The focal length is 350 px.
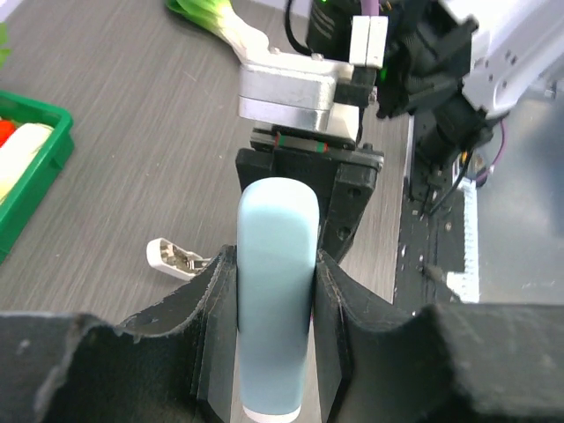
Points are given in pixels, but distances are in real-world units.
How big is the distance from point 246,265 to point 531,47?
43.0 centimetres

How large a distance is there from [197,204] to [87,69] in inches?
11.81

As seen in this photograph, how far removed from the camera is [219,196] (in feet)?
1.627

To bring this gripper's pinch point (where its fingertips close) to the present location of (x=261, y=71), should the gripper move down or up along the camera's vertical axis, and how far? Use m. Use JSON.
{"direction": "up", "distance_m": 0.077}

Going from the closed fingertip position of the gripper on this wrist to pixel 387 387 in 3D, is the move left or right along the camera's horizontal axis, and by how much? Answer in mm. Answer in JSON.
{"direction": "right", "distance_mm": 20}

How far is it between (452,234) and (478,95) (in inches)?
8.11

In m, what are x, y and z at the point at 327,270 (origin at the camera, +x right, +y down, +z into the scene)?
(0.015, 0.019, 0.114)

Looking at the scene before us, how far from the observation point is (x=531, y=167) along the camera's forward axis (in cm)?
61.6

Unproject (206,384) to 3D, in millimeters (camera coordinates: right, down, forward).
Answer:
(-16, 37, 74)

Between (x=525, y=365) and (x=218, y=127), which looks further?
(x=218, y=127)

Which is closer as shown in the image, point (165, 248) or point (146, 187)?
point (165, 248)

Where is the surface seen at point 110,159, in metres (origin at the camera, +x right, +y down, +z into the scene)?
(-0.246, -0.076, 0.491)

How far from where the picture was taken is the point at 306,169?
206 millimetres

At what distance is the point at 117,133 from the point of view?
511 millimetres

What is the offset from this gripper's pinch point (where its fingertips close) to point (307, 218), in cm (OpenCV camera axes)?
(1.1, -1.6, -4.0)

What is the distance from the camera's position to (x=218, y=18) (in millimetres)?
579

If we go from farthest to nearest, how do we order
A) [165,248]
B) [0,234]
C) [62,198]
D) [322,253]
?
[62,198] → [0,234] → [165,248] → [322,253]

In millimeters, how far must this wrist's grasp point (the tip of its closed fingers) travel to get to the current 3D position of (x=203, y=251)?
328

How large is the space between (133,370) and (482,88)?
1.658 feet

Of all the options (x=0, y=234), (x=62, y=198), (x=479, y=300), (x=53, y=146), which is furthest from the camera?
(x=479, y=300)

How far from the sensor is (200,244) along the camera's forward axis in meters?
0.463

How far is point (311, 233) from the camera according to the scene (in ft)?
0.369

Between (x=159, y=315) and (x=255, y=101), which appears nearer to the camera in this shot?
(x=159, y=315)

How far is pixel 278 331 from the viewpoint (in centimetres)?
13.2

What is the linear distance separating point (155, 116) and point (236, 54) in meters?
0.193

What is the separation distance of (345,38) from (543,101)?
0.711 metres

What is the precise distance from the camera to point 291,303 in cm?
12.5
